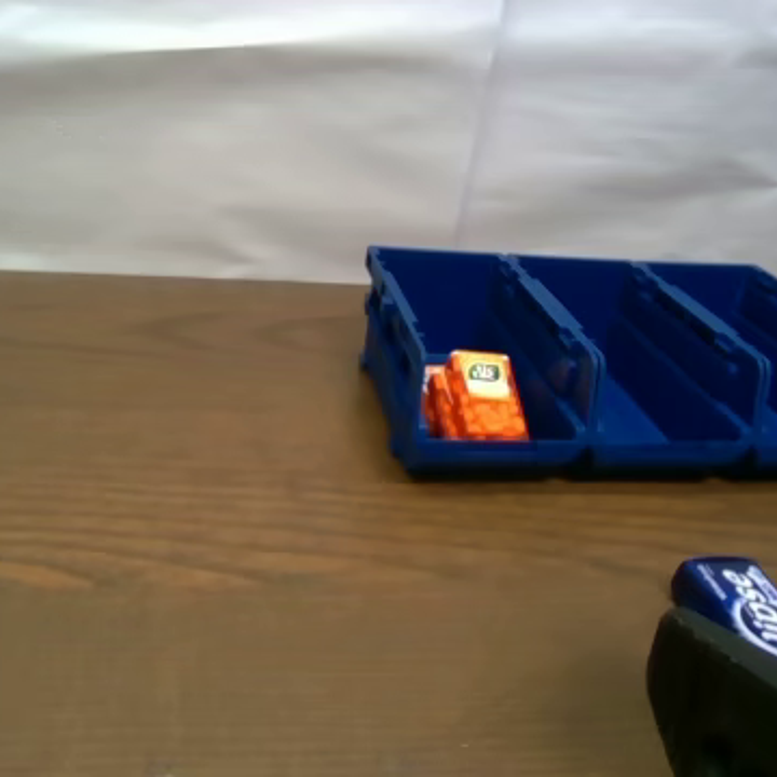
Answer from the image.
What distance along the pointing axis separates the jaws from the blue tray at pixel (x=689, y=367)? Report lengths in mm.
338 millimetres

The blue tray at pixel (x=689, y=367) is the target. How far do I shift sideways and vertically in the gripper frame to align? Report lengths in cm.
Right: 22.2 centimetres / down: 10.7 centimetres

